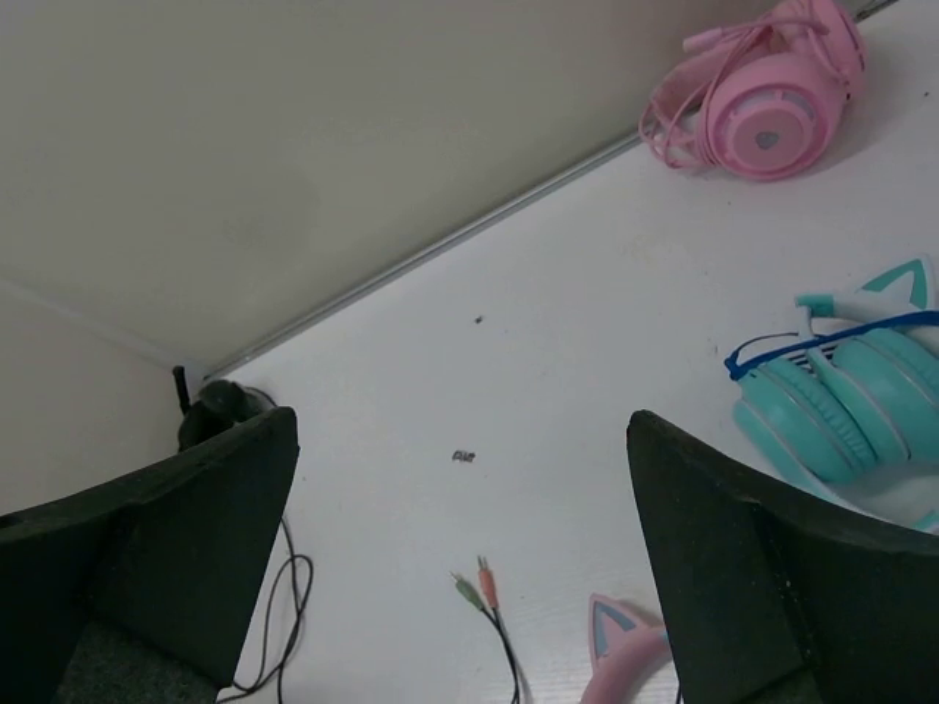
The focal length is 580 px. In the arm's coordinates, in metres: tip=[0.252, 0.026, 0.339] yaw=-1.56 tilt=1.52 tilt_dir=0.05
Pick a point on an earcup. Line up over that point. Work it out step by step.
Earcup: at (810, 389)
Where the gripper would land: (777, 627)
Gap right in the picture ≈ 0.069 m
Gap up in the picture ≈ 0.115 m
Picture right, in the arm's axes = (cos(yaw), sin(yaw)) = (cos(-1.56), sin(-1.56)) = (0.011, -1.000)
Picture up, in the arm's axes = (-sin(yaw), cos(yaw)) = (1.000, 0.011)
Move = gap right × picture right + gap up × picture up = 0.069 × (0.011, -1.000) + 0.115 × (1.000, 0.011) = (0.116, -0.068) m
Goal = tip + move = (0.252, 0.026) + (0.116, -0.068) = (0.368, -0.042) m
Distance to move = √(0.116² + (-0.068)²) = 0.134 m
Lined up to begin with (within 0.02 m)? 0.134 ≥ 0.02, so no
